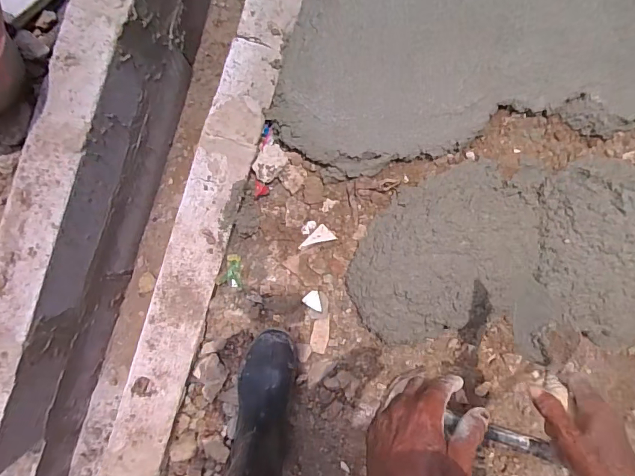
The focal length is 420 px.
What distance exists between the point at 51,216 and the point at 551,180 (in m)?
0.886

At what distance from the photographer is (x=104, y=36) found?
0.753 meters

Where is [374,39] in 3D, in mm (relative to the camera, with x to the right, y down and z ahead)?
(101, -352, 746)

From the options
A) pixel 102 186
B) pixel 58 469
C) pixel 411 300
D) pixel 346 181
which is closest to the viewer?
pixel 411 300

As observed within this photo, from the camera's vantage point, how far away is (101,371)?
114.9cm

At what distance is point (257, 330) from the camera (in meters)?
0.768

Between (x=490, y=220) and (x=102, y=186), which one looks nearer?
(x=490, y=220)

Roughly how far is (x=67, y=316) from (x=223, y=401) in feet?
1.253

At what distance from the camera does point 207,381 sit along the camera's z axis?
77.5 centimetres

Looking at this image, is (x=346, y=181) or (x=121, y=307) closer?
(x=346, y=181)

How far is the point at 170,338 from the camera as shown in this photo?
743mm

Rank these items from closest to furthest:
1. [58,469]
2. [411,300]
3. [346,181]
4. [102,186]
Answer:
[411,300] < [346,181] < [102,186] < [58,469]

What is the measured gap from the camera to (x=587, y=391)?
0.475 m

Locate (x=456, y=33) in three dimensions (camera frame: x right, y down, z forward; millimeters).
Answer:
(243, -359, 739)

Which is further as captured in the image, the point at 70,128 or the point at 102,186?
the point at 102,186

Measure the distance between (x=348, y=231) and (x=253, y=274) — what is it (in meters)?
0.189

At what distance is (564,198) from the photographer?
71.8cm

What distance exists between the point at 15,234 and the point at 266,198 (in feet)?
1.469

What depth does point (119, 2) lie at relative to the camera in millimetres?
759

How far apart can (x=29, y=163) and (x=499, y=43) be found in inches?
33.83

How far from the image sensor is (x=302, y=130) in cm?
74.5

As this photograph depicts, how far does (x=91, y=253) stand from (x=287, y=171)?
47.1cm

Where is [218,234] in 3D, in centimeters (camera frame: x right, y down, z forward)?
(-17.5, -0.7, 74.2)
